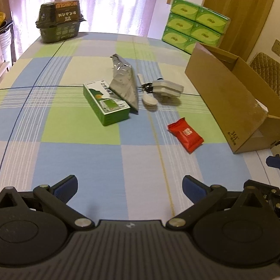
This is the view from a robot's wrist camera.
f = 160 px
1. Given the red snack packet at pixel (185, 134) and the white spoon at pixel (148, 97), return the one farther from the camera. Reply in plain English.
In this photo, of the red snack packet at pixel (185, 134) and the white spoon at pixel (148, 97), the more distant one is the white spoon.
2. Given the white plug adapter at pixel (168, 87) and the dark food container at pixel (59, 20), return the one farther from the camera. Reply in plain English.
In this photo, of the white plug adapter at pixel (168, 87) and the dark food container at pixel (59, 20), the more distant one is the dark food container.
3. how big is the red snack packet at pixel (185, 134) lengthwise
Reply in plain English.
In real life, the red snack packet at pixel (185, 134) is about 6.9 cm long.
